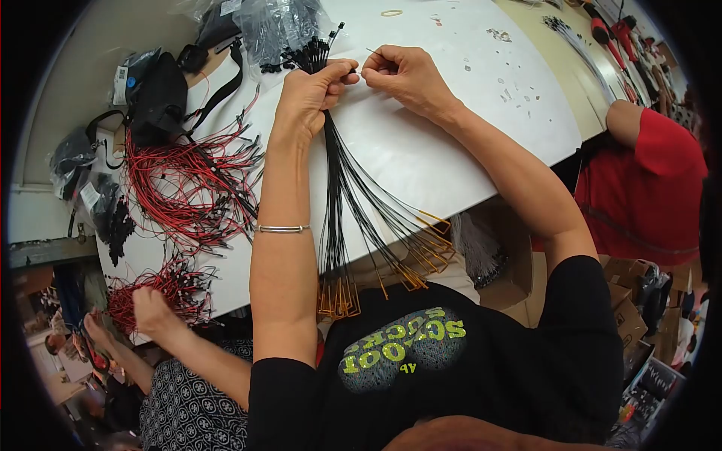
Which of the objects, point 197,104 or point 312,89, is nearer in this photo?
point 312,89

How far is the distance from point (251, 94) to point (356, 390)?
419 mm

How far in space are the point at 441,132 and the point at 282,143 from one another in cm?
19.5

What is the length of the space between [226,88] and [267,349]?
0.367 m

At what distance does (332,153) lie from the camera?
273 mm

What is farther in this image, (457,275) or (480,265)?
(480,265)

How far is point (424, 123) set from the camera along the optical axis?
271 millimetres

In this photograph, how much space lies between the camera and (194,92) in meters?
0.290

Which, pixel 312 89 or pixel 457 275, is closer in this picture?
pixel 312 89

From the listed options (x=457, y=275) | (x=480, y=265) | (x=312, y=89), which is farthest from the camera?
(x=480, y=265)

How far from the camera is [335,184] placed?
277 mm

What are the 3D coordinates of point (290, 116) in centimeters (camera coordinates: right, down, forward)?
(-7.4, -11.4, 20.5)

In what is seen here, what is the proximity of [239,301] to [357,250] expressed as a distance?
20.3 cm

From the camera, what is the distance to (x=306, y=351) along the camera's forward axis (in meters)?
0.226

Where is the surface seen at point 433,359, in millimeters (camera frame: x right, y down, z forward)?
(75, 140, 214)

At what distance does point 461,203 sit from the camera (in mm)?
272

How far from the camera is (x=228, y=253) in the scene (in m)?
0.298

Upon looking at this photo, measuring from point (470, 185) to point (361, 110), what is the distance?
0.172 metres

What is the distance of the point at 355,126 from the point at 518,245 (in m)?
0.976

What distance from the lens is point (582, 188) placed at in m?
0.404

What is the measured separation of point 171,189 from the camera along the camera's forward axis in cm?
29.9

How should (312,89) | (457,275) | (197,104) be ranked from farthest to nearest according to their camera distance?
1. (457,275)
2. (197,104)
3. (312,89)

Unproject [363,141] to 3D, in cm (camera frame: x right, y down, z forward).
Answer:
(0.0, -11.1, 27.7)
